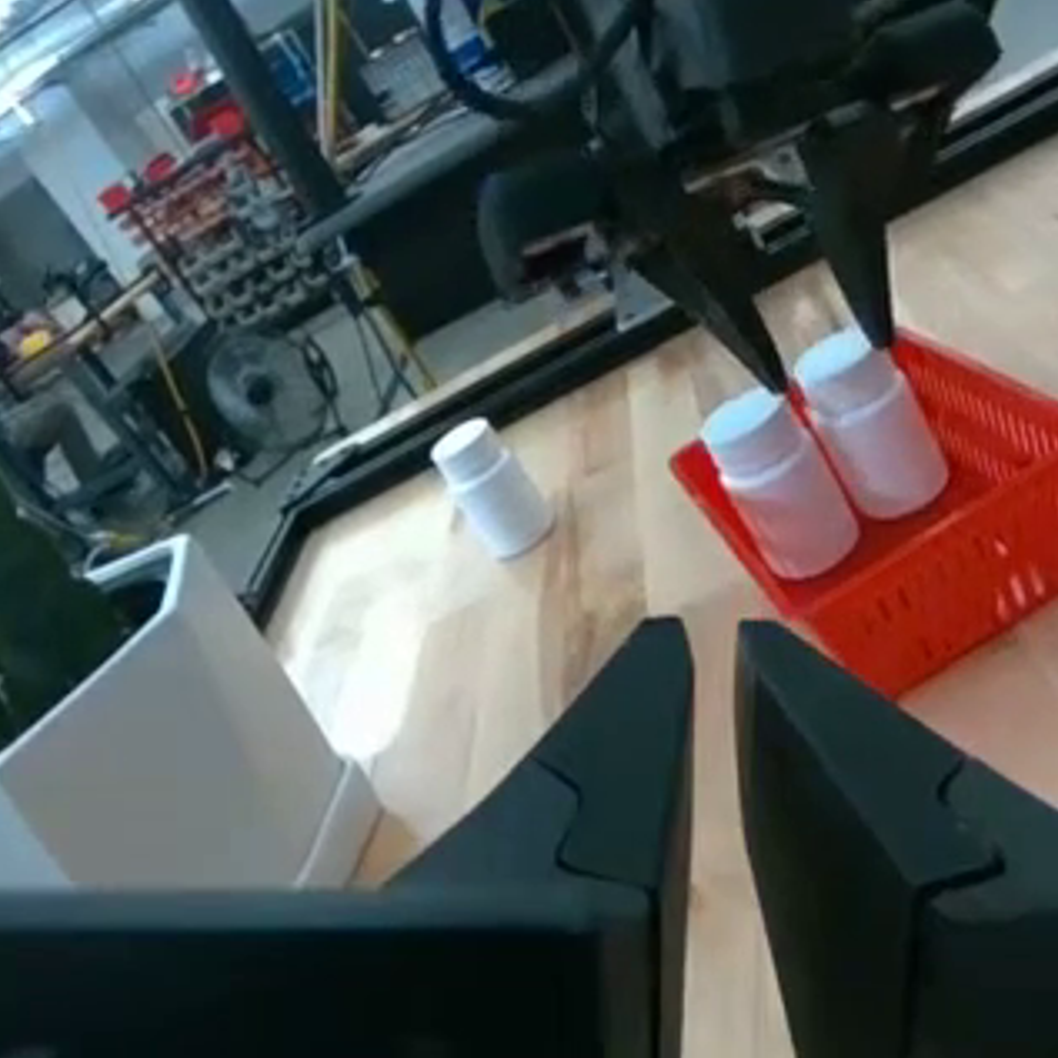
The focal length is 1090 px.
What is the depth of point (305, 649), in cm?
65.1
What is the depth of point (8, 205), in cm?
381.9
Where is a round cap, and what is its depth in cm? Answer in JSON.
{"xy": [755, 435], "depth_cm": 39.6}
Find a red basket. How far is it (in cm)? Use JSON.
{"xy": [956, 569], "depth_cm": 34.4}
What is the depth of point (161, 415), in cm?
381.9
